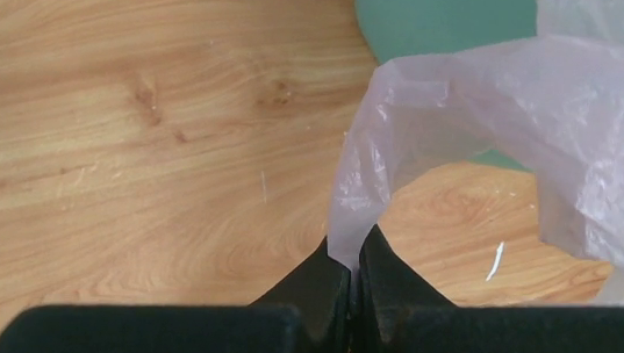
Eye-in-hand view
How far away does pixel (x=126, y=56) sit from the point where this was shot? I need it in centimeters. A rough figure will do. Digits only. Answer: 34
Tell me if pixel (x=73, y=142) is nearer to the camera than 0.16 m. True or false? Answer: False.
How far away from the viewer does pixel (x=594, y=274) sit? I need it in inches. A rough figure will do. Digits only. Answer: 16
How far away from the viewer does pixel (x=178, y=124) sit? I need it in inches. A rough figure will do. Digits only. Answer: 14
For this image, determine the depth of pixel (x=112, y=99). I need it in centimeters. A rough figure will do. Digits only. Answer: 34
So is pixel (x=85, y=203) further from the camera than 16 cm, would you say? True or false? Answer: True.
